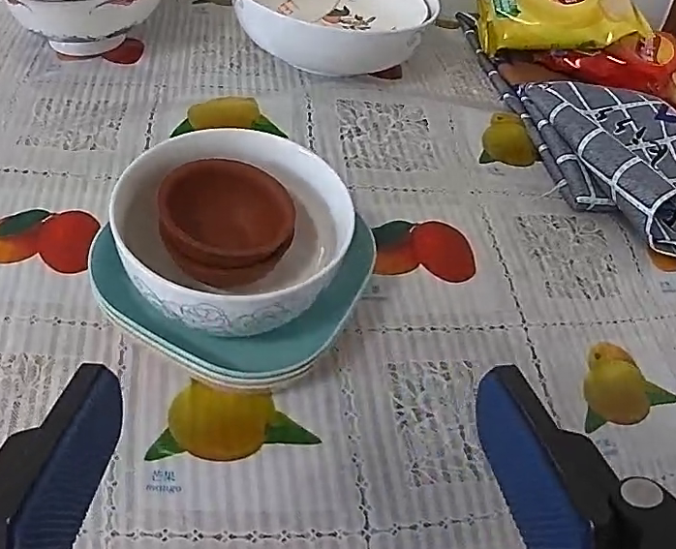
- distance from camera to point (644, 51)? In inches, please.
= 22
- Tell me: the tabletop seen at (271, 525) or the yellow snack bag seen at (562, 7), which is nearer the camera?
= tabletop
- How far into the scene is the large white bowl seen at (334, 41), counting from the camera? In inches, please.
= 18
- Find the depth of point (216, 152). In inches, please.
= 13
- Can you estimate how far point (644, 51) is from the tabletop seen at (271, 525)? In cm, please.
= 60
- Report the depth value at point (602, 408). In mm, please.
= 342
